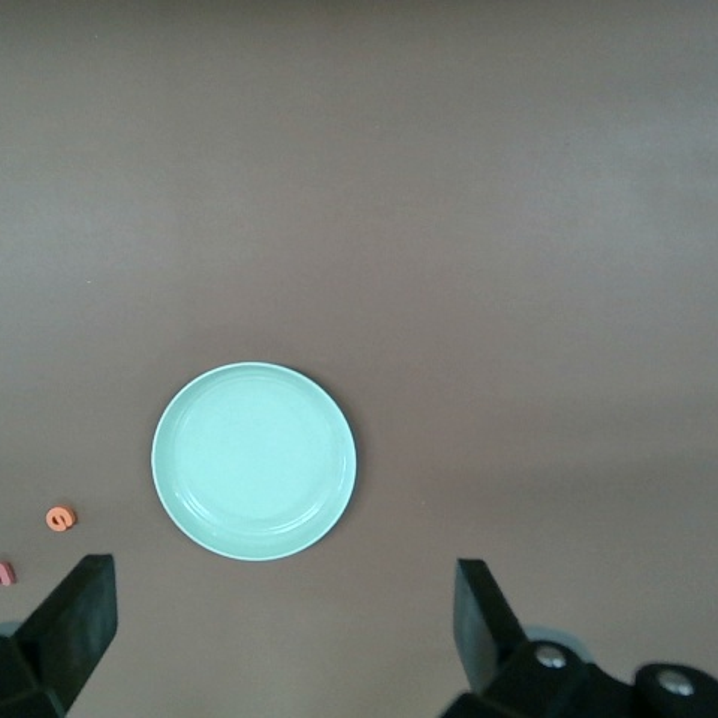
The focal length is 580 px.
my fingertips and the blue plate at [253, 448], less than 20 cm apart? Answer yes or no.
No

